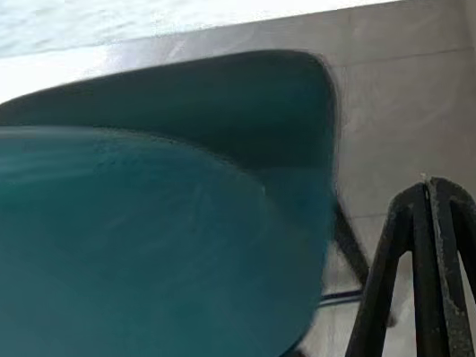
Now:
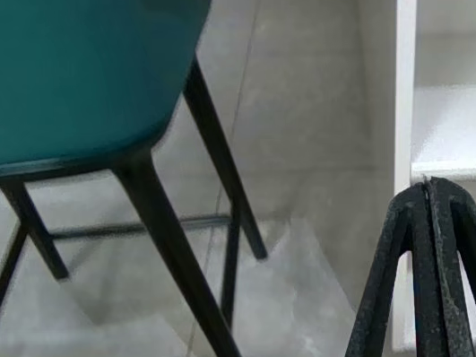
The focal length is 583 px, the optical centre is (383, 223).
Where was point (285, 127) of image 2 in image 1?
[397, 155]
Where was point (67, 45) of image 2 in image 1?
[207, 301]
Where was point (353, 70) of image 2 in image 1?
[464, 76]
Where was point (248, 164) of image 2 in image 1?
[363, 205]
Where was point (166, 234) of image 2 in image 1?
out of view
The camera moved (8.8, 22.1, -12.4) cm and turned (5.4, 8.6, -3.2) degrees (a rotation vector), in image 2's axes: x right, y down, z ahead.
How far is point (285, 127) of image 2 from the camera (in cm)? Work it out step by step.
Same point in image 1: (397, 155)
Lens distortion: small
Corrected for the turn = (397, 155) rotated by (-5.4, -8.6, 3.2) degrees = (312, 208)
Shift in y = 208 - 127 = 81 px
Pixels from centre = 208 - 223 = -15 px
Depth = (focal length · move down - pixels from centre · move ahead) / shift = (583 · 22.1 - (-15) · (-12.4)) / 81 = (12884.3 - 186) / 81 = 12698.3 / 81 = 156.8 cm
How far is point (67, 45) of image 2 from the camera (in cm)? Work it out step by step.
Same point in image 1: (207, 301)
Lens distortion: small
Corrected for the turn = (207, 301) rotated by (-5.4, -8.6, 3.2) degrees = (96, 351)
Shift in y = 351 - 45 = 306 px
Pixels from centre = 351 - 223 = 128 px
Depth = (focal length · move down - pixels from centre · move ahead) / shift = (583 · 22.1 - 128 · (-12.4)) / 306 = (12884.3 - (-1587.2)) / 306 = 14471.5 / 306 = 47.3 cm
